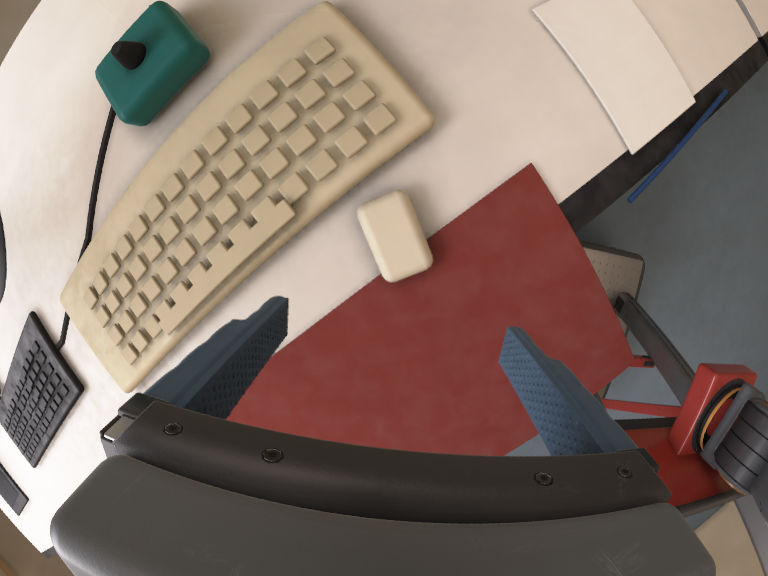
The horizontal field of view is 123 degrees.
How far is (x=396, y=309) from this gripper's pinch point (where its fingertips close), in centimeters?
28.2

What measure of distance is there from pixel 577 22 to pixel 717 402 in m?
0.635

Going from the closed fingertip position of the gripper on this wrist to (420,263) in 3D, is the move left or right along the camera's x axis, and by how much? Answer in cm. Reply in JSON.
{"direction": "right", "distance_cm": 3.8}

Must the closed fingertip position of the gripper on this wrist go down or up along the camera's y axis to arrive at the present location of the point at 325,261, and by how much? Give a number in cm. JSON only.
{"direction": "up", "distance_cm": 6.1}

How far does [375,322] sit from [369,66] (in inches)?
13.39

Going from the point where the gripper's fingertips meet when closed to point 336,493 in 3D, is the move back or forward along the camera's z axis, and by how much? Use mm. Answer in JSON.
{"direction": "back", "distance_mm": 148}

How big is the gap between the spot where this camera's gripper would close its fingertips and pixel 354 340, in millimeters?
303

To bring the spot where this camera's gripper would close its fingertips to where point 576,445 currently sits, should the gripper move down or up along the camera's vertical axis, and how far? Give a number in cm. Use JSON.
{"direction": "down", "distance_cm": 3.1}

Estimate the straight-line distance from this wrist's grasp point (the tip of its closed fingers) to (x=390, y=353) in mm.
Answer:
306

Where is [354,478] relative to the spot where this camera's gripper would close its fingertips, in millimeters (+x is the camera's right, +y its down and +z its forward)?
(-13, 12, -143)

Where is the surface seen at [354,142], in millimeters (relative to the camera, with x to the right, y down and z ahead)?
(-35, -174, 405)

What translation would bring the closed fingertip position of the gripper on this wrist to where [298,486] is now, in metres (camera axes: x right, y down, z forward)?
(-0.024, 0.012, -0.148)

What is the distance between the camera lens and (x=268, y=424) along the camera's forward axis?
1.790ft

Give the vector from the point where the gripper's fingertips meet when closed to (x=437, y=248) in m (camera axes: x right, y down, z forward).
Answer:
(0.063, -0.077, 0.259)

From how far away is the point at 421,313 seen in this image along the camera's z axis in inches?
19.23

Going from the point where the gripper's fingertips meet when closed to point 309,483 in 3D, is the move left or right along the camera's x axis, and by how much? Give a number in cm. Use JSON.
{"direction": "left", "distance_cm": 2.2}

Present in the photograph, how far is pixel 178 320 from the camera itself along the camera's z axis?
46.4cm

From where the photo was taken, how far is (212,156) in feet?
1.376

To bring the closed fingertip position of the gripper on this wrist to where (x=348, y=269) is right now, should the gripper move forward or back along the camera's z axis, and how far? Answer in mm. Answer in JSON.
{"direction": "forward", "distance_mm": 274}

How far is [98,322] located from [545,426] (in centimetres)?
67.2
